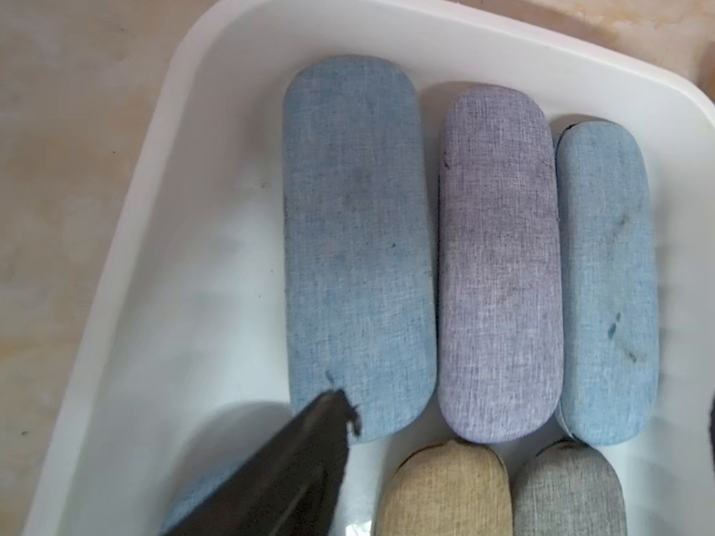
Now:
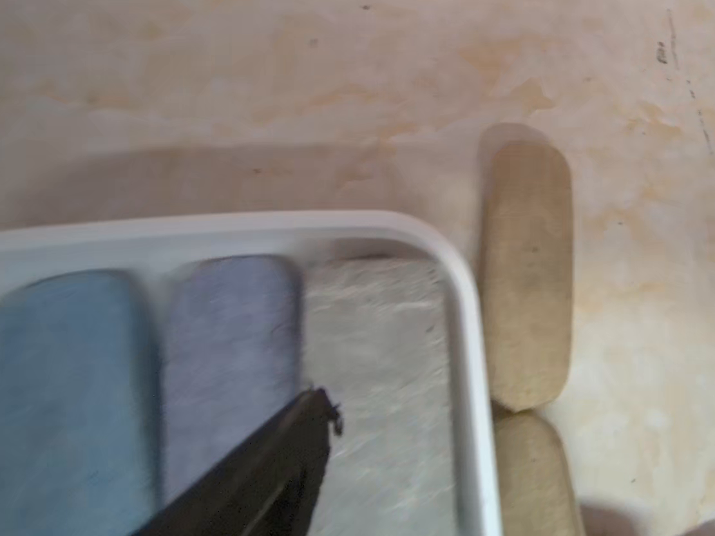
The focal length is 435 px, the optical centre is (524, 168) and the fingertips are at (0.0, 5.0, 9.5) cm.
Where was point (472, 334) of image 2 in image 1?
out of view
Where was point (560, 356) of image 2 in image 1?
out of view
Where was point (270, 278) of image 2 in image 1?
[535, 115]
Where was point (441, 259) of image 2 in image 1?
out of view
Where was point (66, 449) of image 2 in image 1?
[373, 214]
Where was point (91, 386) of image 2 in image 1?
[392, 165]
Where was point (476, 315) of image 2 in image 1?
out of view
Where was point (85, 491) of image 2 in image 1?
[387, 258]
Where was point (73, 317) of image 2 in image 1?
[374, 96]
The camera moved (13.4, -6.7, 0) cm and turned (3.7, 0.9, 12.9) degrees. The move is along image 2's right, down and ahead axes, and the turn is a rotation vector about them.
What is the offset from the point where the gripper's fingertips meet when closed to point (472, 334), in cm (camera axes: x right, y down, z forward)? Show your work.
Same point in image 1: out of view, so can't triangulate
Depth by eye ≈ 21.8 cm
Right of the camera ≈ -2.6 cm
Down from the camera ≈ 7.8 cm
Offset = (right, down, depth) - fingertips = (-2.6, 7.8, 21.8) - (0.0, 5.0, 9.5) = (-2.6, 2.8, 12.3) cm
If I closed now, would that point be between the fingertips? no
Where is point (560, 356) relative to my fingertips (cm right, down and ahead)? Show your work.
Same point in image 1: out of view, so can't triangulate
Depth by eye ≈ 26.1 cm
Right of the camera ≈ 2.2 cm
Down from the camera ≈ 10.6 cm
Offset = (right, down, depth) - fingertips = (2.2, 10.6, 26.1) - (0.0, 5.0, 9.5) = (2.2, 5.6, 16.6) cm
If I closed now, would that point be between the fingertips? no
